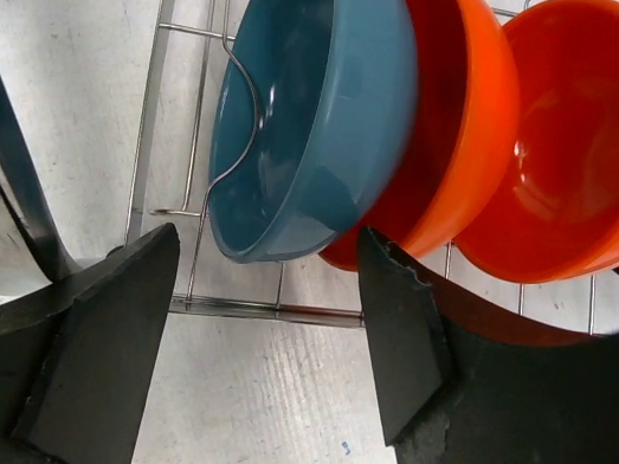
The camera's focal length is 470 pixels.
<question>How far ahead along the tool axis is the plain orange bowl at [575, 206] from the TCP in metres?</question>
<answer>0.032</answer>
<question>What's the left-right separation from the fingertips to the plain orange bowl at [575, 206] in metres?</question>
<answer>right by 0.125</answer>
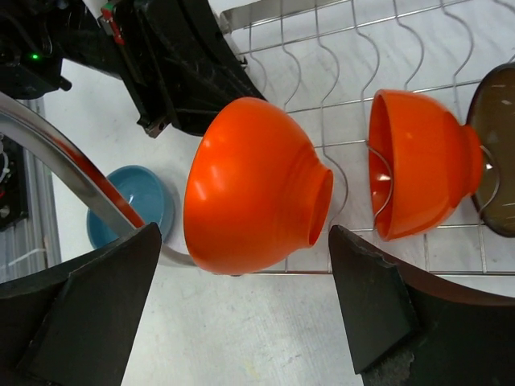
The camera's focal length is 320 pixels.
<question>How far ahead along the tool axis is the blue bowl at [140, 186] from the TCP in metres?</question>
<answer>0.187</answer>
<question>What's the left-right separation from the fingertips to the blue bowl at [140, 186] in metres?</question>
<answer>left by 0.148</answer>
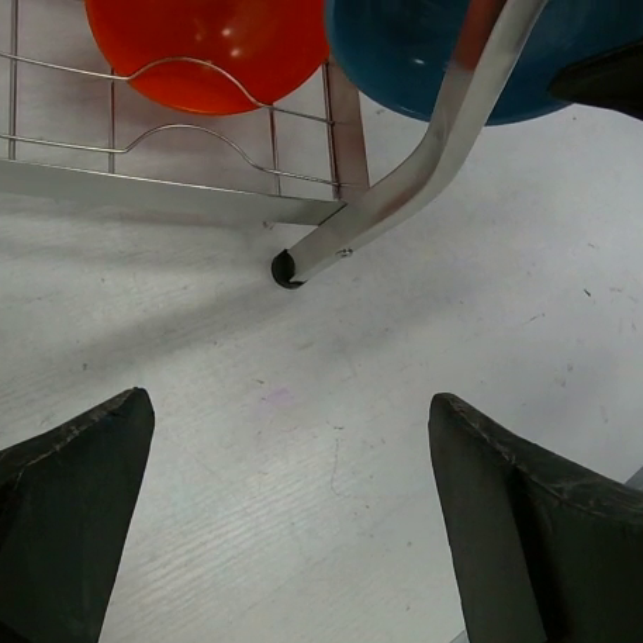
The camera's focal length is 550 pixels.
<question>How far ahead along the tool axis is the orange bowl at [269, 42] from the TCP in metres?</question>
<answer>0.208</answer>
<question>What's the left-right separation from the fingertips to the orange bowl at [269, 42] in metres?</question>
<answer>left by 0.015</answer>
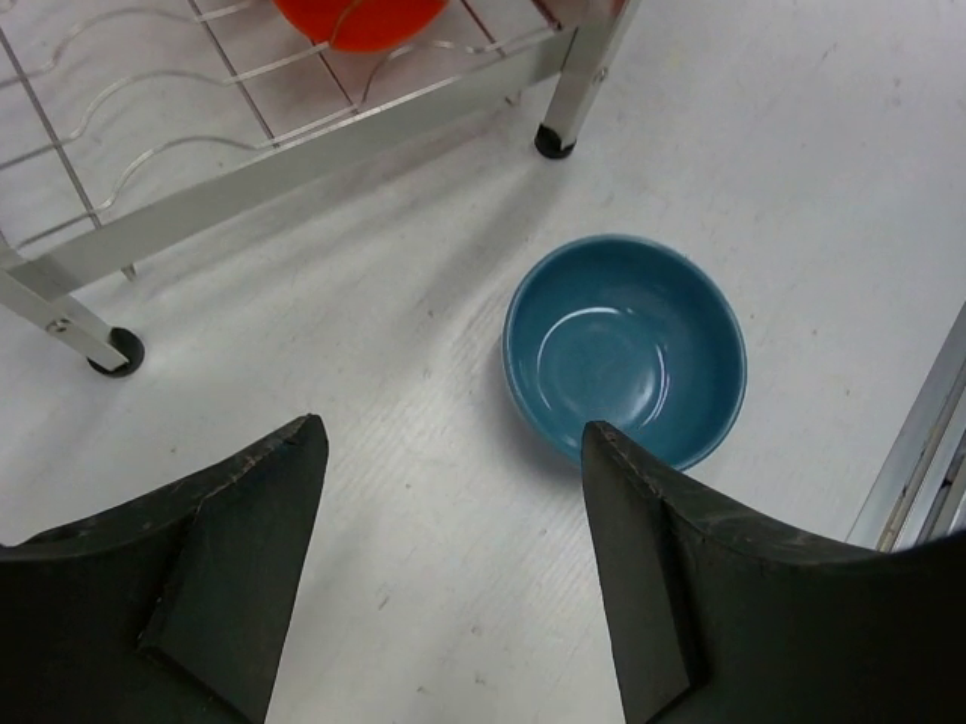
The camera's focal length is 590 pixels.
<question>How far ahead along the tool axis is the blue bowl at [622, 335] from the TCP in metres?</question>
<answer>0.130</answer>
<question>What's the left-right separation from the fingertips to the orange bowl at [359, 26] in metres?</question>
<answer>left by 0.052</answer>
